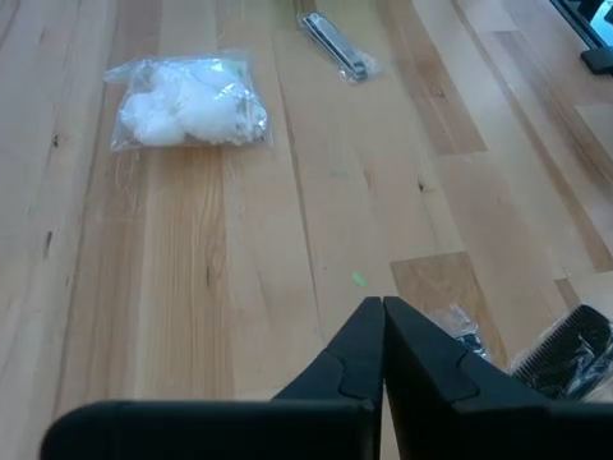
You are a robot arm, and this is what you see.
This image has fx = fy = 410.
In the depth comparison of point <405, 23> and the white packet at <188, 107>, the closer one is the white packet at <188, 107>.
The depth at point <510, 141> is 27.8 cm.
Measured from the camera, the table at <234, 257> is 23.1 cm away.
The camera is separated from point <381, 32> by 34.8 cm.
